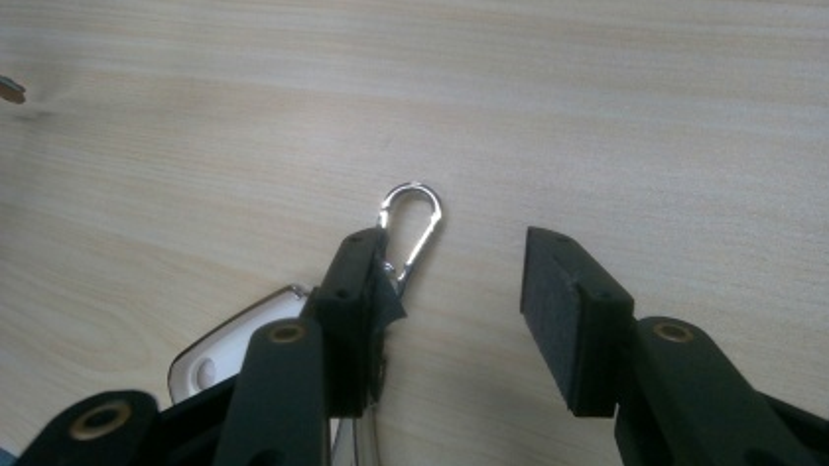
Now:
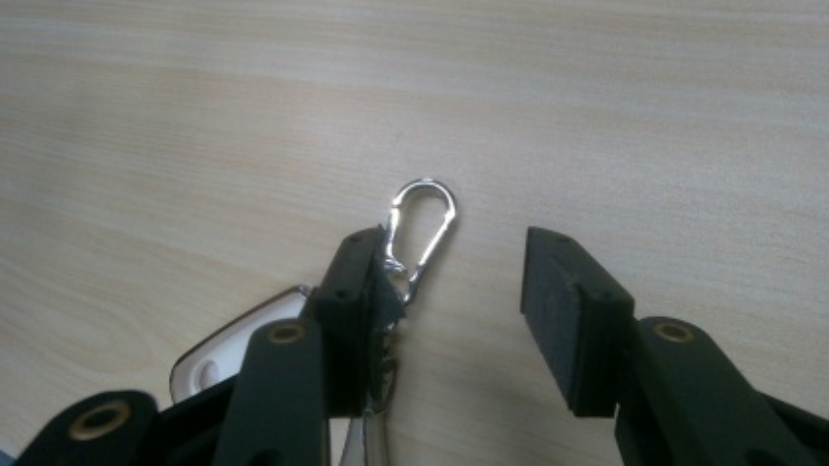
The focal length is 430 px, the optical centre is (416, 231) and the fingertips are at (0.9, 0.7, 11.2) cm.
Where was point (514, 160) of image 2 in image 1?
[498, 164]
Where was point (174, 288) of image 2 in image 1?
[171, 288]
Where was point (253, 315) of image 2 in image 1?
[247, 314]
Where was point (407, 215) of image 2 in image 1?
[395, 218]
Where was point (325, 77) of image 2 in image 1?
[318, 85]
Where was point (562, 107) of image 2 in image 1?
[542, 114]
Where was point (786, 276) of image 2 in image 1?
[750, 272]
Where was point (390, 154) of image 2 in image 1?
[380, 159]
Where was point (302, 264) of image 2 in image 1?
[295, 265]
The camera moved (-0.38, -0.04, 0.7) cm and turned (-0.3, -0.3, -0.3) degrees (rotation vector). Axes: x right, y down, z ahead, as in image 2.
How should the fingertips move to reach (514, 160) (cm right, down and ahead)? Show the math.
Match in image 1: (498, 164)
Lens distortion: small, but there's too little parallax to triangulate reliably
Estimated depth ≈ 14.7 cm
Right of the camera = (x - centre x) · depth / focal length = (514 - 416) · 14.7 / 430 = 3.4 cm
Down from the camera = (y - centre y) · depth / focal length = (160 - 231) · 14.7 / 430 = -2.4 cm
From the fingertips = (right, down, depth) - fingertips = (3.4, -2.4, 14.7) - (0.9, 0.7, 11.2) = (2.5, -3.1, 3.5) cm
Between the fingers? no
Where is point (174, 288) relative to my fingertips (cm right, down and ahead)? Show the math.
Match in image 1: (171, 288)
Lens distortion: small
Without the rotation = (171, 288) rotated by (0.3, 0.3, 0.3) degrees = (174, 284)
Disparity in y = 284 - 288 = -4 px, too small to triangulate
Estimated depth ≈ 18.8 cm
Right of the camera = (x - centre x) · depth / focal length = (174 - 416) · 18.8 / 430 = -10.6 cm
Down from the camera = (y - centre y) · depth / focal length = (288 - 231) · 18.8 / 430 = 2.5 cm
From the fingertips = (right, down, depth) - fingertips = (-10.6, 2.5, 18.8) - (0.9, 0.7, 11.2) = (-11.5, 1.8, 7.6) cm
Between the fingers? no
